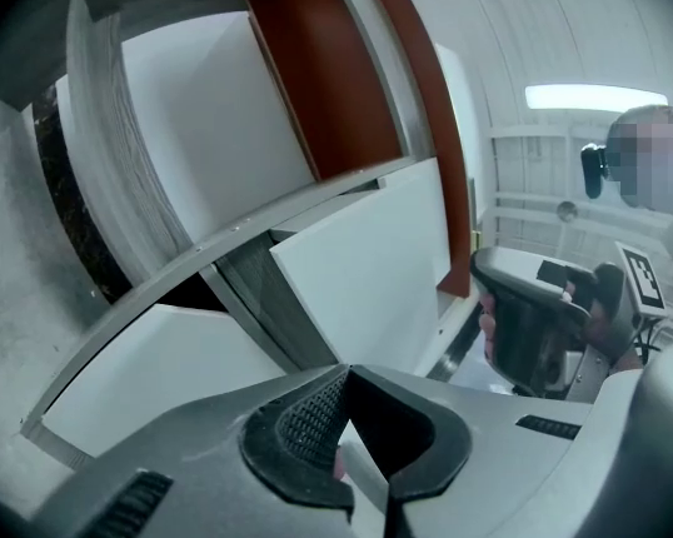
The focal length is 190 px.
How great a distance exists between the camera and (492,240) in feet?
5.946

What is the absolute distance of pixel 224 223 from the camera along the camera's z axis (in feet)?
1.458

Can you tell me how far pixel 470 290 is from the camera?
1.118 feet

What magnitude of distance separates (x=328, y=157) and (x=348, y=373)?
0.435 meters

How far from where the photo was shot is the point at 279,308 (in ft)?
0.581

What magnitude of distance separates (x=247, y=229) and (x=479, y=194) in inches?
72.06

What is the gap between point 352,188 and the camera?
0.584 feet

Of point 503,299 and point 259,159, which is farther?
point 259,159

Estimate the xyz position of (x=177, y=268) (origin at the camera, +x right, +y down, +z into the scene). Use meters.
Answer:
(-0.116, -0.001, 0.115)

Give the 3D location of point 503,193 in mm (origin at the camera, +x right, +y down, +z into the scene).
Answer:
(1760, -820, 1517)

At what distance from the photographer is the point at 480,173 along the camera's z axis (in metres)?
1.253

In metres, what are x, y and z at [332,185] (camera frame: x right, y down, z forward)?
(-0.004, -0.079, 0.170)

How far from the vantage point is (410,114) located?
201 mm

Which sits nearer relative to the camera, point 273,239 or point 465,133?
point 273,239

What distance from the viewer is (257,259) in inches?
6.15

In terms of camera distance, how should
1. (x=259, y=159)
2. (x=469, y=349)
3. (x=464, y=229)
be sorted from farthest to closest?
(x=469, y=349) → (x=259, y=159) → (x=464, y=229)

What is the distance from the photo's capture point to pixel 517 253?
112mm

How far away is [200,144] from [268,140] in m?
0.180

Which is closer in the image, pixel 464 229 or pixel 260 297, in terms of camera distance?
pixel 260 297

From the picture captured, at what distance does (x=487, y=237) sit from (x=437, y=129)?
203.4 centimetres

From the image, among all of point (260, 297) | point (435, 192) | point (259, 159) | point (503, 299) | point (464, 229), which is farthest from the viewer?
point (259, 159)

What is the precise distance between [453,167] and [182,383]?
0.430 meters

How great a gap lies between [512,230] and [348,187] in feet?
8.472
